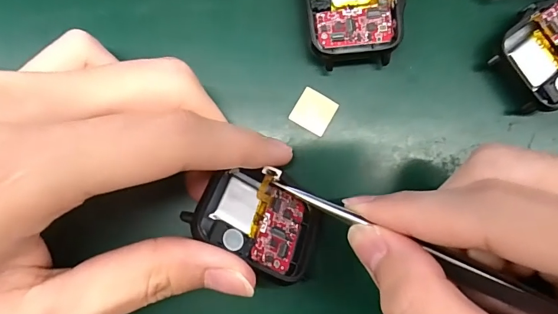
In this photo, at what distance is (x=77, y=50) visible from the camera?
13.6 cm

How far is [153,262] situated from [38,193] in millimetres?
40

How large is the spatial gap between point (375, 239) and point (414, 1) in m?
0.100

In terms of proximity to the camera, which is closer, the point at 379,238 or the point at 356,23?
the point at 379,238

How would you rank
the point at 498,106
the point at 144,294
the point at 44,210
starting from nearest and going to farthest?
the point at 44,210 → the point at 144,294 → the point at 498,106

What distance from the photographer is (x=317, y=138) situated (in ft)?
0.519

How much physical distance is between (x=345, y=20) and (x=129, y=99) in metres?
0.089

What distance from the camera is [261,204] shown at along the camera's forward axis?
14.5 cm

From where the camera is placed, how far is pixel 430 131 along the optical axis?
0.527 feet

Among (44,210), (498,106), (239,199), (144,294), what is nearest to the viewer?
(44,210)

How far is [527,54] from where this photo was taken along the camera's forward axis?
0.517 feet

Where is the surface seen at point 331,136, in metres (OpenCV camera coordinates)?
(0.021, -0.008, 0.159)

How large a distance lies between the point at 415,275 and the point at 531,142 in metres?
0.089

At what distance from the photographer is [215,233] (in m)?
0.129

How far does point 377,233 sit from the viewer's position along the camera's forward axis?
5.12 inches

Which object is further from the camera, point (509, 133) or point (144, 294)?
point (509, 133)

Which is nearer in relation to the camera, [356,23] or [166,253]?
[166,253]

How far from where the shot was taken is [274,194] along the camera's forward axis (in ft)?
0.484

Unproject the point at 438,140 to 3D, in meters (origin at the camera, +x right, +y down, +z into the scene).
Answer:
(0.065, -0.007, 0.161)

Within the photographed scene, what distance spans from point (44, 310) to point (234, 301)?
6.5 cm

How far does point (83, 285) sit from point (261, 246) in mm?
56

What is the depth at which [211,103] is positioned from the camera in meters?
0.135

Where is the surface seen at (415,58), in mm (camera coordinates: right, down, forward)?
(57, -41, 163)
